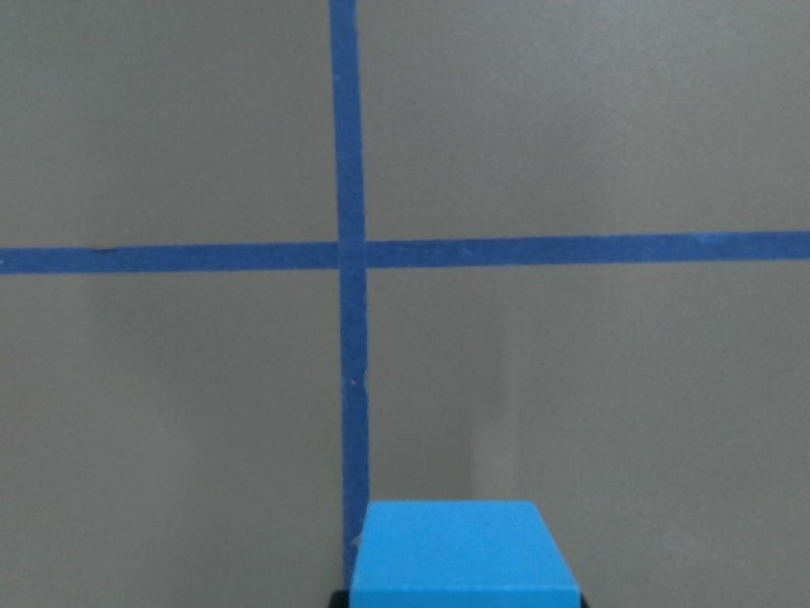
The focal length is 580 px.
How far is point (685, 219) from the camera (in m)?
0.20
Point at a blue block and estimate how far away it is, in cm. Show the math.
Location: (428, 554)
Endpoints: (358, 554), (561, 554)
Span in pixels = 561 - 358 = 203 px
Real span ~ 4.6 cm
Depth = focal length * real span / span in pixels = 580 * 4.6 / 203 = 13.1 cm
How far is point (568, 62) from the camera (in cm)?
20.8
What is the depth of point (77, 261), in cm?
22.4
